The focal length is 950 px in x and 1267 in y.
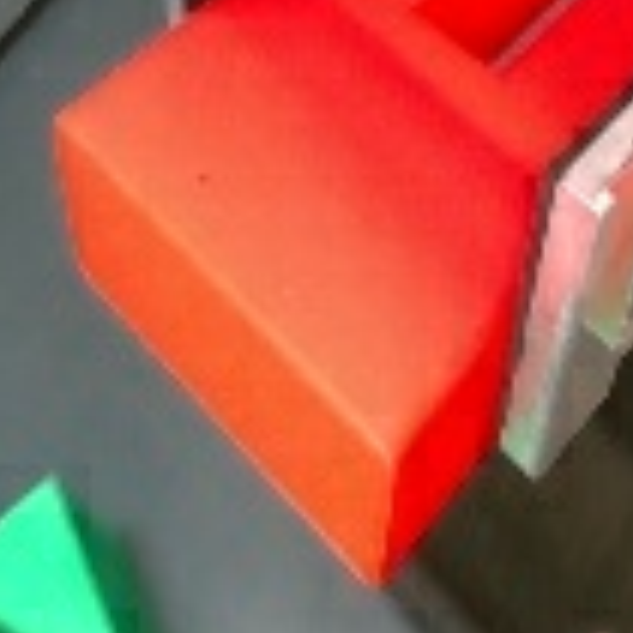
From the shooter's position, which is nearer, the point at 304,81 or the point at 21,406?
the point at 304,81

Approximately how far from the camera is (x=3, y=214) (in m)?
0.386

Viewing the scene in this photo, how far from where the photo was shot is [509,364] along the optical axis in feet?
0.436

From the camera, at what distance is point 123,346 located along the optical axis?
356 millimetres

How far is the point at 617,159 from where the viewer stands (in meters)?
0.112

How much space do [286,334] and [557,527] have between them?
7.71 inches

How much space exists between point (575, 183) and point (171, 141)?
6.0cm

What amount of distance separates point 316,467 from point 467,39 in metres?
0.077

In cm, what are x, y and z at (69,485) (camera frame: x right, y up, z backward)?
(-9.0, -4.6, -34.2)

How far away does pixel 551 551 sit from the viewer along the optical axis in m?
0.294

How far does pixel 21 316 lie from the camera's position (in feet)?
1.212

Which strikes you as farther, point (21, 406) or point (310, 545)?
point (21, 406)

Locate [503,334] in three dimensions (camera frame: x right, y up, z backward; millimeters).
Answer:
(26, -2, -130)

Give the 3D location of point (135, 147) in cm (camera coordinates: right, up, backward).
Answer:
(-2.6, 1.8, -14.0)

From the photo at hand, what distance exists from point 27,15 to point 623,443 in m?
0.282

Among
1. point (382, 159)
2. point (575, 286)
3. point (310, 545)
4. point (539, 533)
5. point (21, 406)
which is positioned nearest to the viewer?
point (575, 286)

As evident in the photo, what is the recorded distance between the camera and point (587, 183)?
0.111m

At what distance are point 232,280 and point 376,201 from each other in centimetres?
2.3

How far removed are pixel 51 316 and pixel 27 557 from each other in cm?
10.2

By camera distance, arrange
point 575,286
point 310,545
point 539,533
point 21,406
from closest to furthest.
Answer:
point 575,286, point 539,533, point 310,545, point 21,406

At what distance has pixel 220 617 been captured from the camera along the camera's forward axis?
1.036ft

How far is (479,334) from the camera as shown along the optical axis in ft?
0.415

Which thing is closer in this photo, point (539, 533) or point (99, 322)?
point (539, 533)
